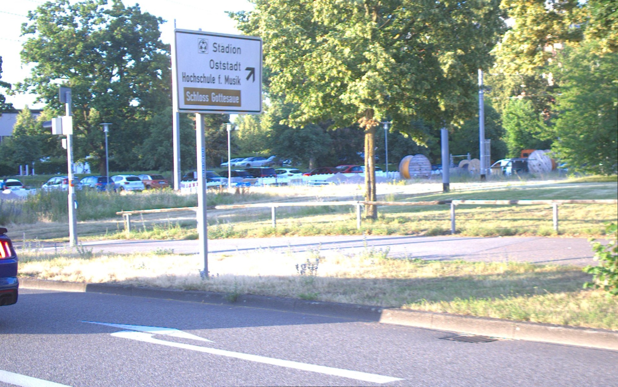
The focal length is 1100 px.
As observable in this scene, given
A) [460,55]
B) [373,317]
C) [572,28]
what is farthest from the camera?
[460,55]

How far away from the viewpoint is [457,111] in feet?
86.0

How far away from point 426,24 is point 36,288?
52.4ft

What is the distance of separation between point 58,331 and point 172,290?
3.07m

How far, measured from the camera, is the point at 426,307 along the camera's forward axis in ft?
37.5

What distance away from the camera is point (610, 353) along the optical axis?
30.4 ft

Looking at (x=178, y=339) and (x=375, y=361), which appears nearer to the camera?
(x=375, y=361)

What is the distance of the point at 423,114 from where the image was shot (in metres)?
25.1

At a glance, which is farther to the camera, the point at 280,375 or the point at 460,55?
the point at 460,55

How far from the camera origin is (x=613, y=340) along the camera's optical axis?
951cm

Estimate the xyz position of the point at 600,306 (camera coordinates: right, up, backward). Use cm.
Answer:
(293, -116, -1102)

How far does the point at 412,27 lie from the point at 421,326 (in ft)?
50.0

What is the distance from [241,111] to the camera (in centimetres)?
1557

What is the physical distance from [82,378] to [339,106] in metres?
18.2

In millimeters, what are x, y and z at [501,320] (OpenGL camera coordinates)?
(1844, -1228, -10428)

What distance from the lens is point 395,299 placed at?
1236 cm

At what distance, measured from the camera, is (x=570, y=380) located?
8074 mm

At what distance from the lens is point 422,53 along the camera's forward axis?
25.4m

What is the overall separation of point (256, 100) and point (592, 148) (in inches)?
1689

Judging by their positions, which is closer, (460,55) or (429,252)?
(429,252)

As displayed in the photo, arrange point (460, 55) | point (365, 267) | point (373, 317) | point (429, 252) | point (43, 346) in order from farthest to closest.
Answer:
point (460, 55) → point (429, 252) → point (365, 267) → point (373, 317) → point (43, 346)

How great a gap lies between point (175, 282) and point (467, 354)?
6032mm

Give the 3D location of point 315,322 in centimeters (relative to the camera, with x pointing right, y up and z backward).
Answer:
(8, -137, -1143)
